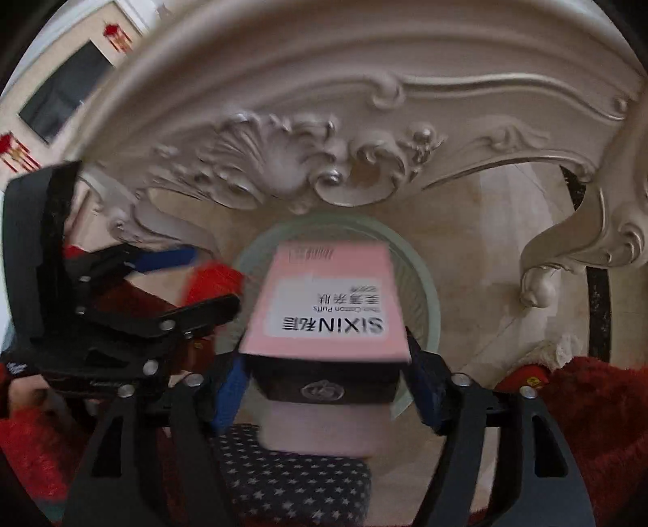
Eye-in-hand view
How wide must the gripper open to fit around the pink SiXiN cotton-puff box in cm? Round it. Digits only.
6
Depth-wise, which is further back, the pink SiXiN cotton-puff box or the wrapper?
wrapper
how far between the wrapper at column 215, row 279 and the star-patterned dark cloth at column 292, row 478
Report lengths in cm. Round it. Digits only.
21
